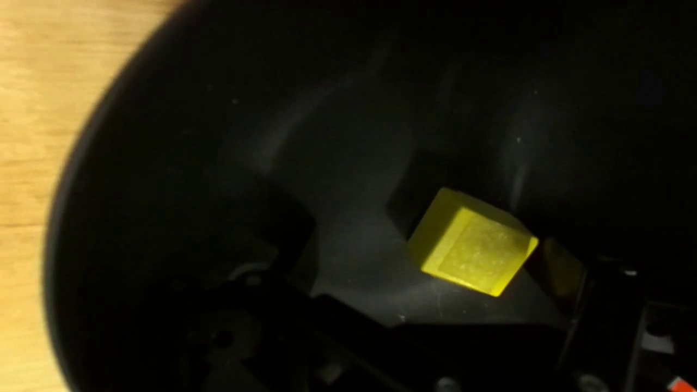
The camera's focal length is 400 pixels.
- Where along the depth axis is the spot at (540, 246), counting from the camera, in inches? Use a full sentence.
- Measured from the camera, the spot at (540, 246) is 5.8 inches away.
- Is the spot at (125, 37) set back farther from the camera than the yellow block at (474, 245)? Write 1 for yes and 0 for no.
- 0
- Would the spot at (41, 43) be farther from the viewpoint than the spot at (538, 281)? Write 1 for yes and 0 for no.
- 0
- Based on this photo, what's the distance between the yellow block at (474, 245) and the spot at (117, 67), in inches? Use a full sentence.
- The spot at (117, 67) lies at a distance from the yellow block at (474, 245) of about 5.0 inches.
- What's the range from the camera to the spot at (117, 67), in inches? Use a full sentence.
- The image puts the spot at (117, 67) at a depth of 4.6 inches.
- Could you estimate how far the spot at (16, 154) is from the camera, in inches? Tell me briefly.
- The spot at (16, 154) sits 4.8 inches from the camera.
